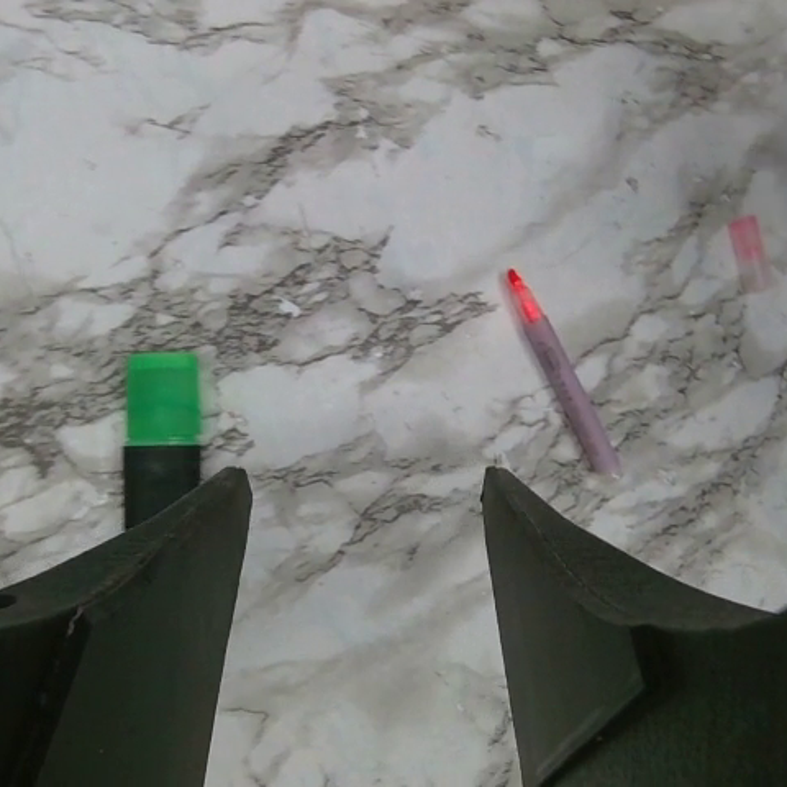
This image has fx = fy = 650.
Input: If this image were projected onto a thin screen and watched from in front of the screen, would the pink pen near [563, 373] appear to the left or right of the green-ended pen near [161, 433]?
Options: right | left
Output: right
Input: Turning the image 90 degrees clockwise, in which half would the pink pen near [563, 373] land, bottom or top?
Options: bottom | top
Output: bottom
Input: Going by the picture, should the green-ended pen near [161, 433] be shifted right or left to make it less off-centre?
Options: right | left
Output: right
